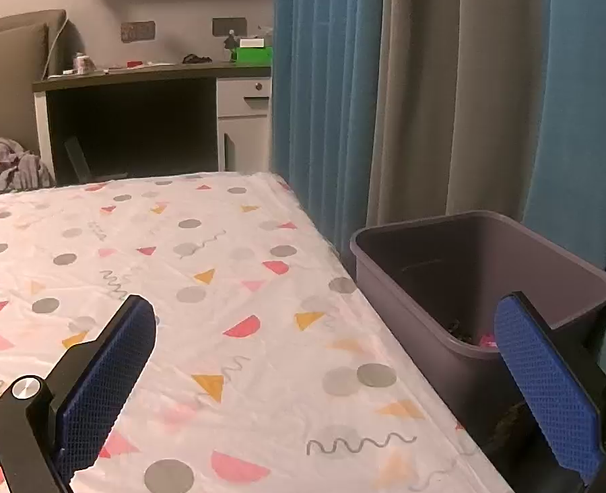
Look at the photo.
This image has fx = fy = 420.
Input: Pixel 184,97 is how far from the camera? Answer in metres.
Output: Around 1.543 metres.
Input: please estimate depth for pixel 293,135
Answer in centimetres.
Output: Around 126.7 centimetres.
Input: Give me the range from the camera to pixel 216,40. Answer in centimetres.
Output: Around 183.9 centimetres.
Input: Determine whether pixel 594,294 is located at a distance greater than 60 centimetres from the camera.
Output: No.
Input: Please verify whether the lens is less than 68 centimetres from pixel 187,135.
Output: No.
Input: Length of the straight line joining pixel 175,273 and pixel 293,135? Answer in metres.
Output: Around 0.904 metres.
